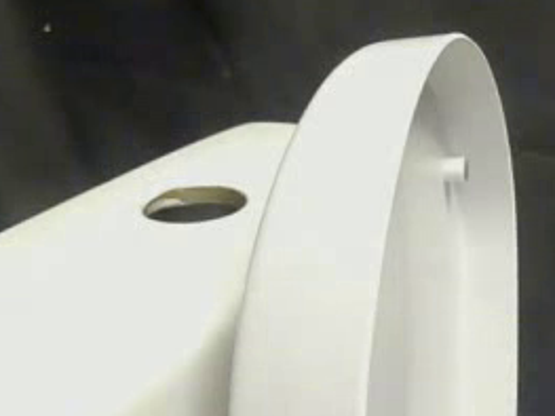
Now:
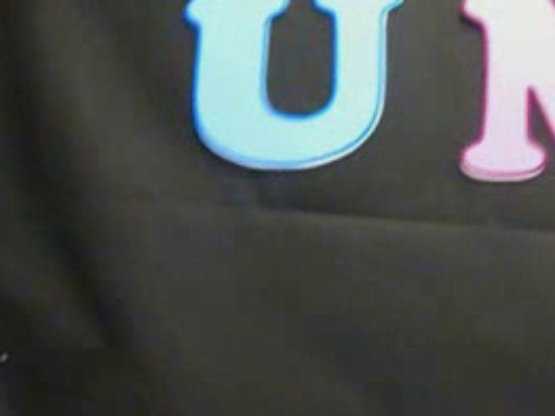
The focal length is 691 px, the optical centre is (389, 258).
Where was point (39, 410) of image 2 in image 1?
[84, 94]
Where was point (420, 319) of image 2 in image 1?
out of view
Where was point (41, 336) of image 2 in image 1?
[94, 4]
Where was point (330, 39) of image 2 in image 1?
out of view
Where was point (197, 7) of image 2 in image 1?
out of view
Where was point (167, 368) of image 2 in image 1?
[248, 32]
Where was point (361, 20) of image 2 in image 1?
out of view
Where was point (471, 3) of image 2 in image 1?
out of view
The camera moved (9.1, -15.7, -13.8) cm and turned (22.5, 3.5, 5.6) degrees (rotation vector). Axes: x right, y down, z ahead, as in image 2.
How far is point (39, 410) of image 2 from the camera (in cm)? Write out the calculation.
Same point in image 1: (84, 94)
Lens distortion: too large to triangulate
Depth ≈ 102.2 cm
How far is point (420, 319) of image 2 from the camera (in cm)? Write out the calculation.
Same point in image 1: out of view, so can't triangulate
Depth ≈ 92.1 cm
